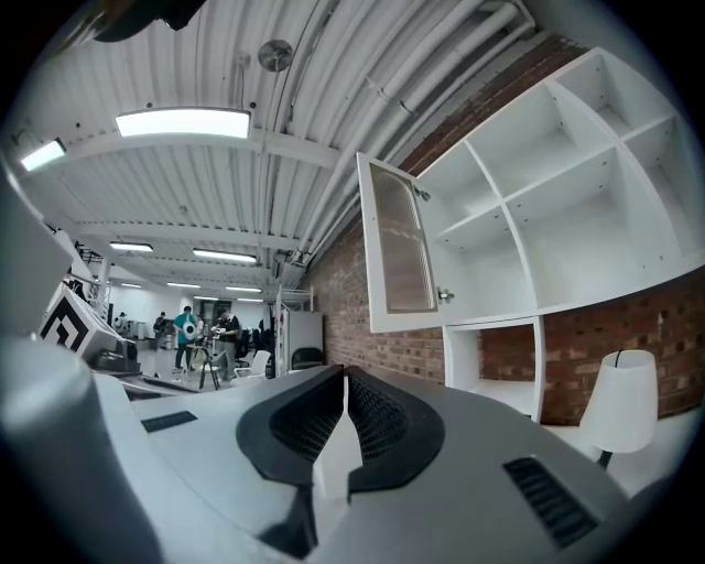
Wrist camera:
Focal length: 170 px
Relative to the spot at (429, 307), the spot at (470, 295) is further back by 5 in.
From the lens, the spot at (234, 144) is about 39 in away.
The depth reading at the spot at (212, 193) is 64 in.
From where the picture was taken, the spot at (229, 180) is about 60 in away.
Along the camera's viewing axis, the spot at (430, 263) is 21 in out.
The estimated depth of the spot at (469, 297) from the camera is 24 in.
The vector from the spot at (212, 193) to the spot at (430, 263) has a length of 103 in.
